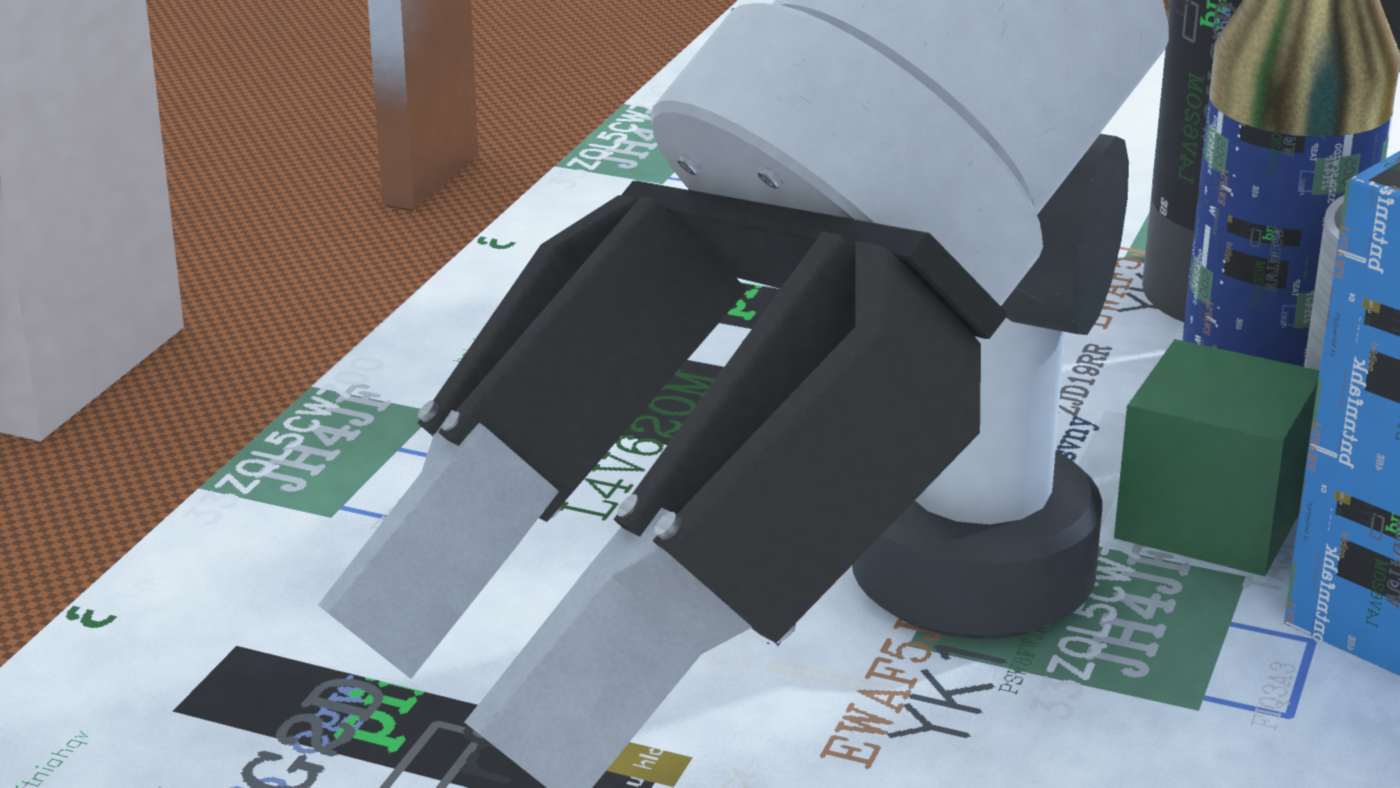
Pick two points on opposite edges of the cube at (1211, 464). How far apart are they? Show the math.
Physical size ≈ 7.3 cm
Edges: (1191, 557), (1236, 352)
Size in the image = √((1236 - 1191)² + (557 - 352)²) = 210 px
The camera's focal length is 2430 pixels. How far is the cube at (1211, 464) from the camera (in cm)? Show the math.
Depth = focal length · physical size / size in the image = 2430 · 7.3 / 210 = 84.5 cm
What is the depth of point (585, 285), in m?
0.48
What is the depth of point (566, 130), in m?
3.47
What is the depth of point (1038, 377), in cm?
74.8
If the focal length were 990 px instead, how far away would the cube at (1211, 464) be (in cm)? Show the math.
Depth = focal length · physical size / size in the image = 990 · 7.3 / 210 = 34.4 cm
